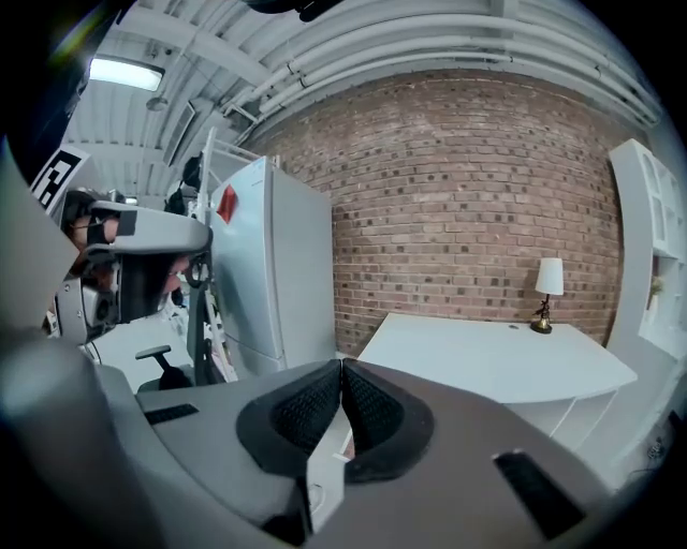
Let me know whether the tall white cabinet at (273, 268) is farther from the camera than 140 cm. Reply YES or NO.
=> NO
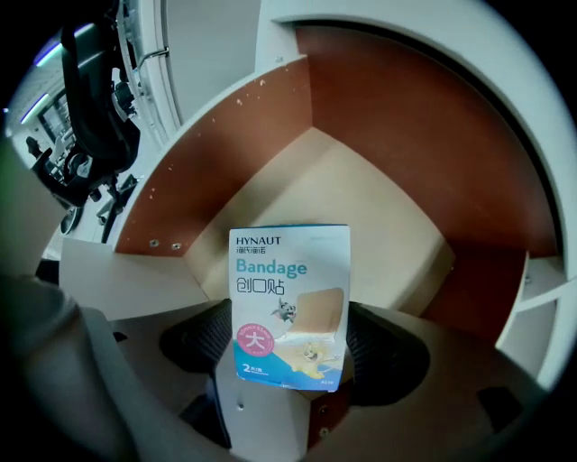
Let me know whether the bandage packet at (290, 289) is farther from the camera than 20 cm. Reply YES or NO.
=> NO
